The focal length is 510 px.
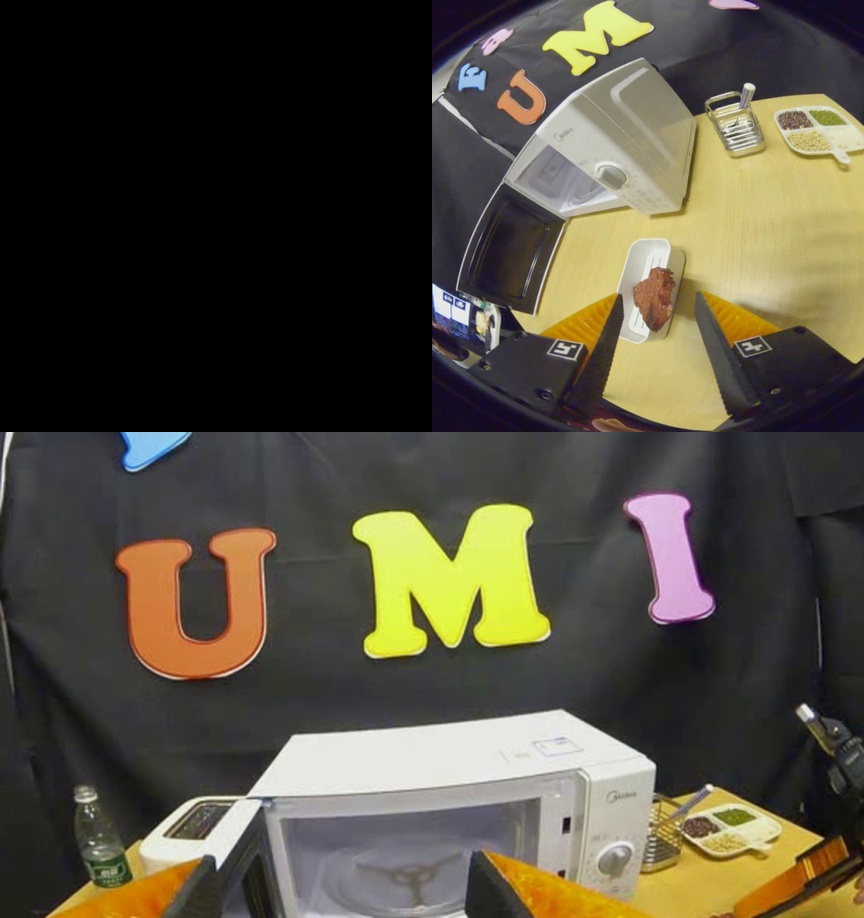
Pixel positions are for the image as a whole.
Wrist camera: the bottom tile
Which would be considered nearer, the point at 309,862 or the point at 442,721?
the point at 309,862

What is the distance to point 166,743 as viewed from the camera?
83.2 cm

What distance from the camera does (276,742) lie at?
2.882 feet

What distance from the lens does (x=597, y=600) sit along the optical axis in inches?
37.04

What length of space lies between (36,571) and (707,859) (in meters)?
1.31

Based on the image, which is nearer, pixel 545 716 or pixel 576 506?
pixel 545 716

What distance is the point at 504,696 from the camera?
37.10 inches

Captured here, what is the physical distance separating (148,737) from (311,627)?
0.39 metres

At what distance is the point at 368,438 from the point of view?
34.76 inches

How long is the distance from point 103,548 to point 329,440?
1.696ft

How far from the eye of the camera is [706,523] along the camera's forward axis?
0.95 metres

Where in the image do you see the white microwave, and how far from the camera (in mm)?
[456,799], 461 mm

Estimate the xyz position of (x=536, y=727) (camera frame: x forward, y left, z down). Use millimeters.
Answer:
(663, -143, 80)

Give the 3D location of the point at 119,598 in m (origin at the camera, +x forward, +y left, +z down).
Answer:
(0.819, 0.601, -0.163)

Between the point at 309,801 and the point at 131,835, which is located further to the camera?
the point at 131,835

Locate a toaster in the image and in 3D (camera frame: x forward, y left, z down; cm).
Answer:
[189, 823], at (54.5, 29.3, 21.7)

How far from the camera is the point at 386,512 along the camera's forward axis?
0.90 m

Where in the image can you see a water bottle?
(95, 838)

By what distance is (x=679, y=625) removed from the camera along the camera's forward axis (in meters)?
0.96

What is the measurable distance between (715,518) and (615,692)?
1.674 feet
